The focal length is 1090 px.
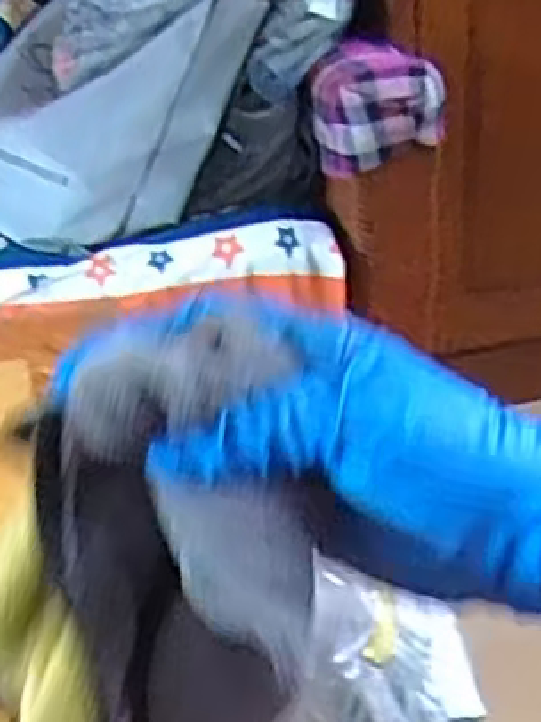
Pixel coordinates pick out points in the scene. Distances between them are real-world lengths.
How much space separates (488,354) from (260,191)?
42.9cm

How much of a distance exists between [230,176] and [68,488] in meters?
1.03

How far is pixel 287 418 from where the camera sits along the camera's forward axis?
0.32 m

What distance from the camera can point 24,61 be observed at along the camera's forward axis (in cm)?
139.8

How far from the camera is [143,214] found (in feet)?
4.16

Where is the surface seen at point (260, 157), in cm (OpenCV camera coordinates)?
(-1.3, -24.1, 130.7)

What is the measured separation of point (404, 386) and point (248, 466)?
5.5 cm

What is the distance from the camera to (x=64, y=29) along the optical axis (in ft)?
4.36

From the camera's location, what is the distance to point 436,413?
33.0cm

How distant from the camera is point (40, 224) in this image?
1259mm

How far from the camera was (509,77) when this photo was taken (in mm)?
1357

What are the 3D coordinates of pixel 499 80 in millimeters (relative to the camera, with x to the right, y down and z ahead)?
(271, -335, 1345)

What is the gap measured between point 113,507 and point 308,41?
1.06 metres

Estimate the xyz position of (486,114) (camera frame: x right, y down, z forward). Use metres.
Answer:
(0.261, -0.300, 1.368)

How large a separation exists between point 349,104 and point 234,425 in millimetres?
915

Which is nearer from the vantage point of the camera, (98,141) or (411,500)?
(411,500)

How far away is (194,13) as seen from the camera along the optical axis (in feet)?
4.01

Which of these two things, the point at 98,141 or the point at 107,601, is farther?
the point at 98,141

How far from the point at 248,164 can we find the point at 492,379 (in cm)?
51.6

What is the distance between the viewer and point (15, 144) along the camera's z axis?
125.0cm
